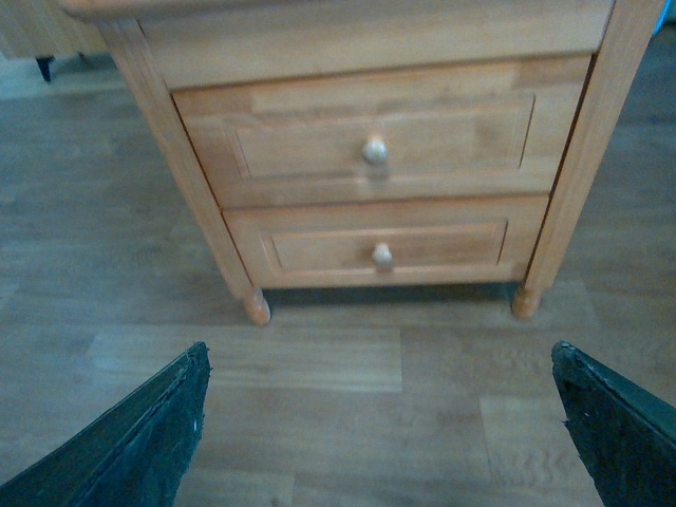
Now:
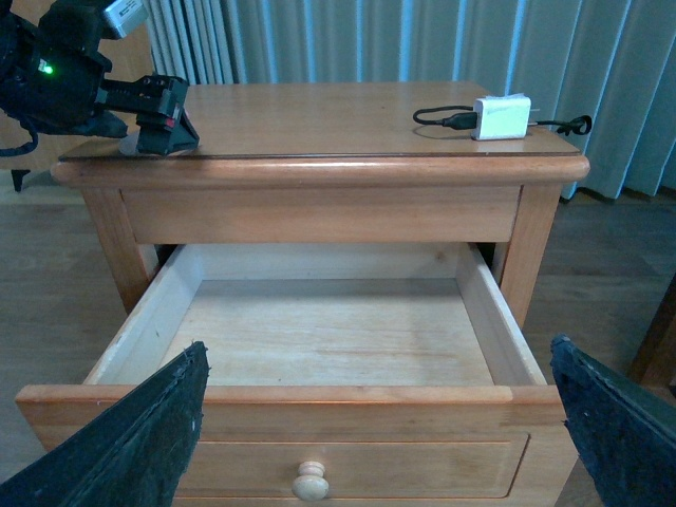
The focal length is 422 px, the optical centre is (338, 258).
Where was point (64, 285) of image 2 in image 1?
[111, 170]
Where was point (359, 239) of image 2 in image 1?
[414, 60]
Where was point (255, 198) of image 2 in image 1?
[290, 15]
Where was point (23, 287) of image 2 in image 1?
[73, 175]
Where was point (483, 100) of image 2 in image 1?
out of view
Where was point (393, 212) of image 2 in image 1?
[455, 20]
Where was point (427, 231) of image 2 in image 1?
[495, 43]
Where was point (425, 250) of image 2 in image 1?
hidden
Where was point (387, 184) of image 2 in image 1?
out of view
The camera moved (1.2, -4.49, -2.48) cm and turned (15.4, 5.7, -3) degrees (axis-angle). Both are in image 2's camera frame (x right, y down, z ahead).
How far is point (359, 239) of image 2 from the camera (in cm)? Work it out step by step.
Same point in image 1: (414, 60)
Lens distortion: small
Without the rotation = (414, 60) rotated by (-15.4, -5.7, 3) degrees = (373, 190)
Parallax in y = 190 - 239 = -49 px
Pixels from centre = 190 - 258 = -68 px
Depth = (focal length × move down - pixels from centre × move ahead) / parallax = (422 × (-4.49) - (-68) × (-2.48)) / (-49) = (-1894.78 - 168.64) / (-49) = -2063.42 / (-49) = 42.1 cm
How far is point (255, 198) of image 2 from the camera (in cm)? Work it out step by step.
Same point in image 1: (290, 15)
Lens distortion: small
Without the rotation = (290, 15) rotated by (-15.4, -5.7, 3) degrees = (263, 143)
Parallax in y = 143 - 198 = -55 px
Pixels from centre = 143 - 258 = -115 px
Depth = (focal length × move down - pixels from centre × move ahead) / parallax = (422 × (-4.49) - (-115) × (-2.48)) / (-55) = (-1894.78 - 285.2) / (-55) = -2179.98 / (-55) = 39.6 cm
